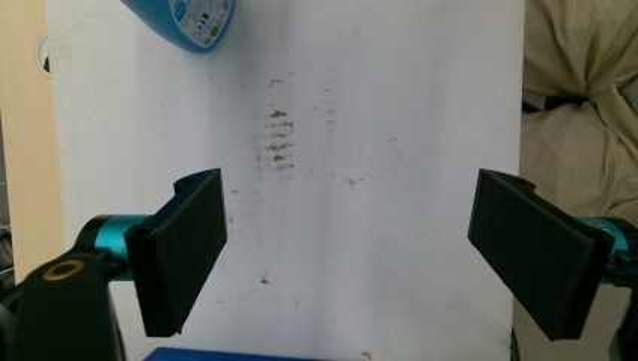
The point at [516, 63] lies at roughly 12.2 in from the camera.
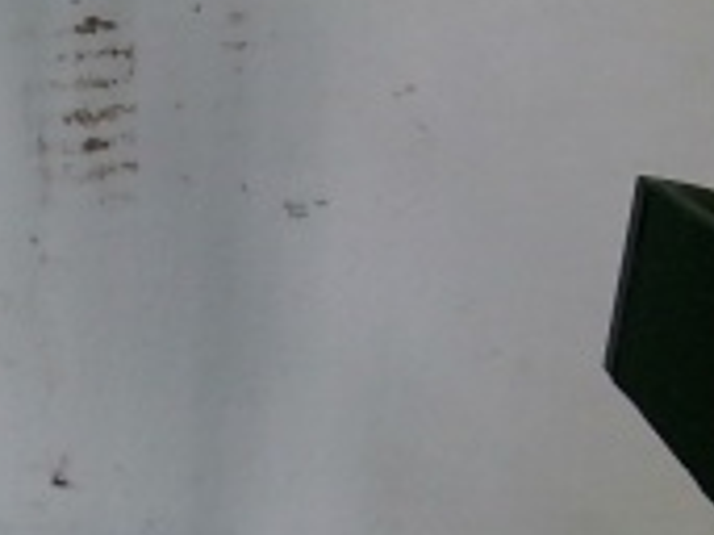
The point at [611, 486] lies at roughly 14.4 in from the camera.
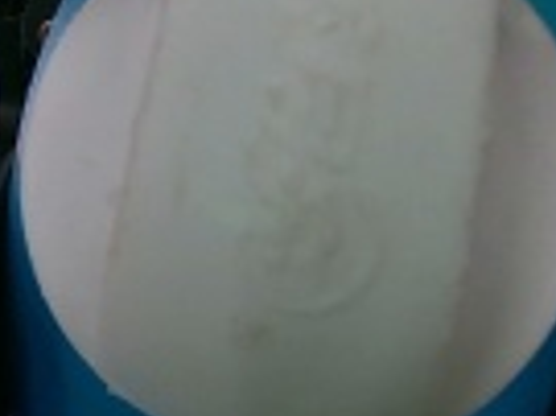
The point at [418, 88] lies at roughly 2.5 in from the camera.
